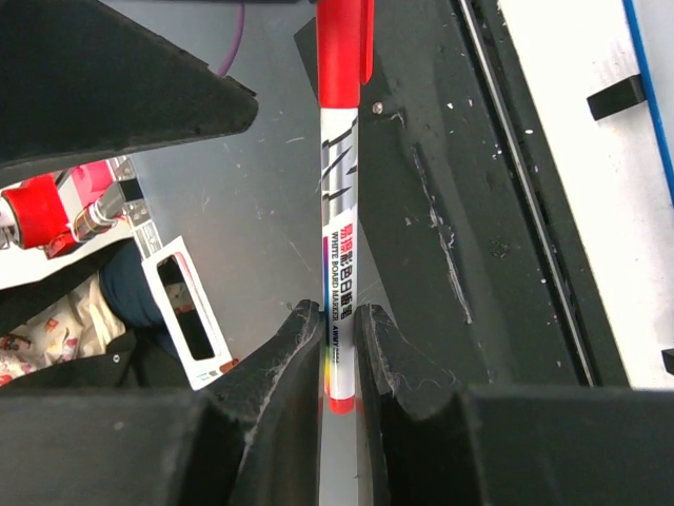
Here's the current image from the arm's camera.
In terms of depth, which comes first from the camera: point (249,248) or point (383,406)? Point (383,406)
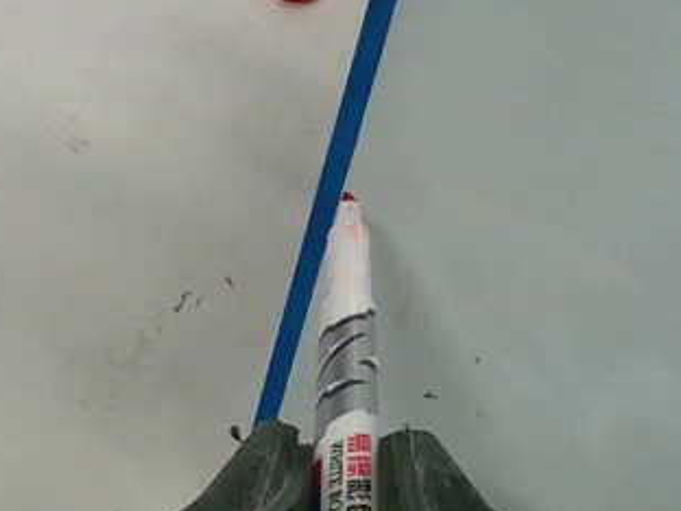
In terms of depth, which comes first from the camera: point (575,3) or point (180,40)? Point (575,3)
